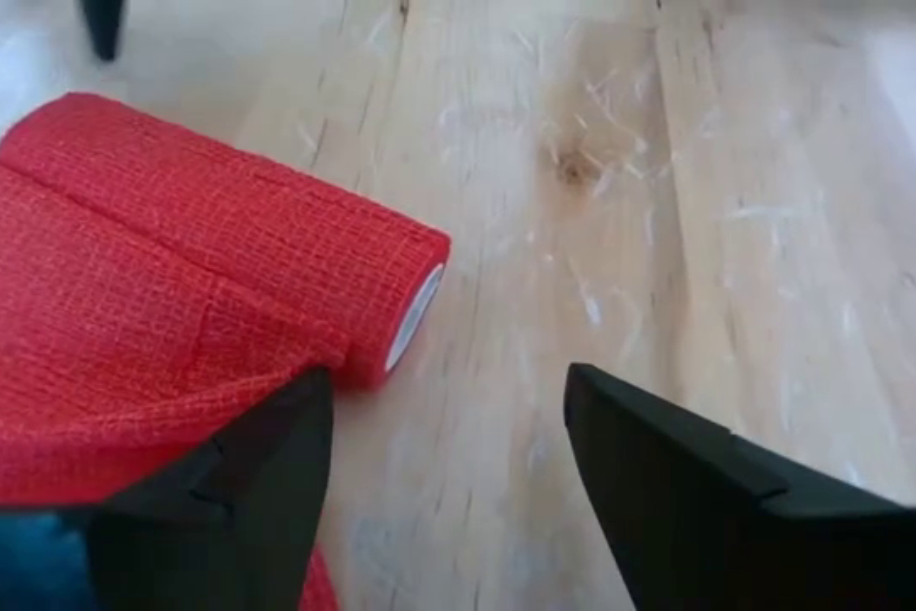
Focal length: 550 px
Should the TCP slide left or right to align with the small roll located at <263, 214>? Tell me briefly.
Relative to the gripper, the small roll located at <263, 214> is on the left.
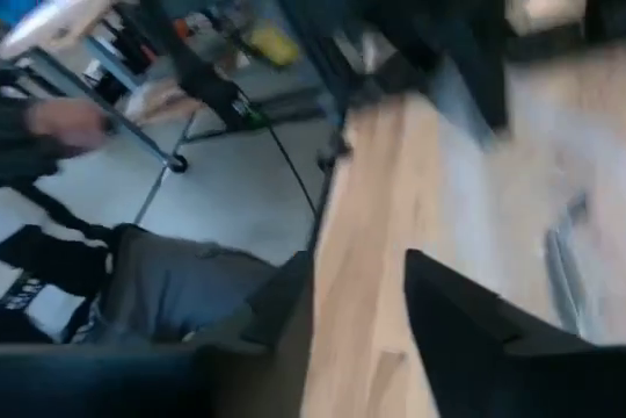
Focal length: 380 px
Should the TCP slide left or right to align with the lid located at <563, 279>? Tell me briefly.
Relative to the gripper, the lid located at <563, 279> is on the right.
